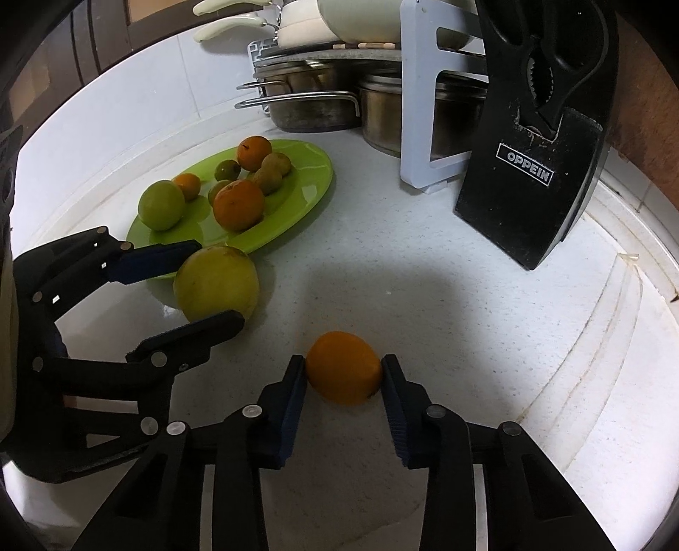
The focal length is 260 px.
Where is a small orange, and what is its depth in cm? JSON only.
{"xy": [343, 366], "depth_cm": 10.5}
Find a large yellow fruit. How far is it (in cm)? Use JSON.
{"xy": [217, 280], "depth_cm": 11.9}
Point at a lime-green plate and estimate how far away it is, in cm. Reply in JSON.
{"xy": [307, 182], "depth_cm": 21.2}
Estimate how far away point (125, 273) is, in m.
0.105
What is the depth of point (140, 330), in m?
0.153
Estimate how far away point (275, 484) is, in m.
0.097
